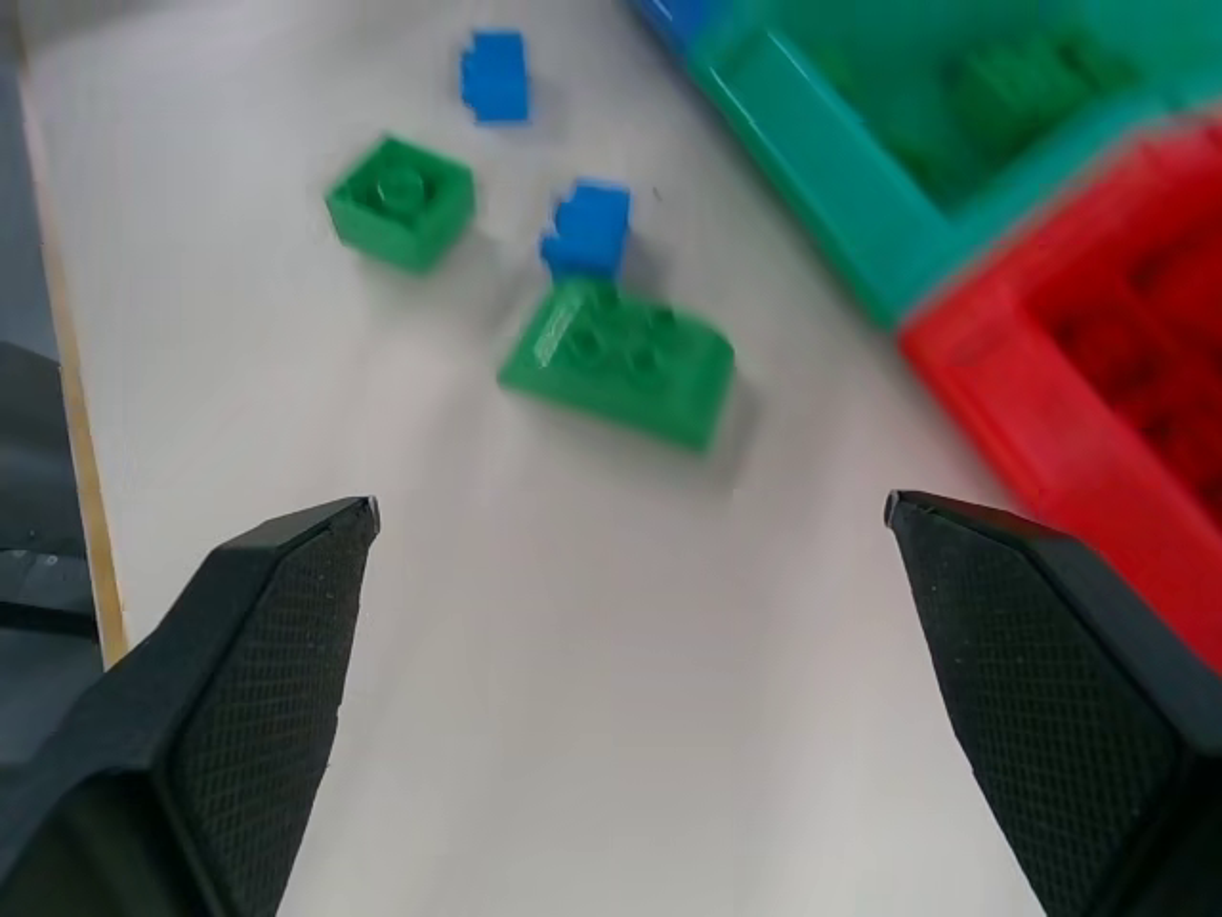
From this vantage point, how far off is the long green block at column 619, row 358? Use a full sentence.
Looking through the camera, the long green block at column 619, row 358 is about 7.9 inches away.

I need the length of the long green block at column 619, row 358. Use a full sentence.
End to end, the long green block at column 619, row 358 spans about 2.3 inches.

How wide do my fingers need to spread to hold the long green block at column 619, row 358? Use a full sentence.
The width across the long green block at column 619, row 358 works out to 1.3 inches.

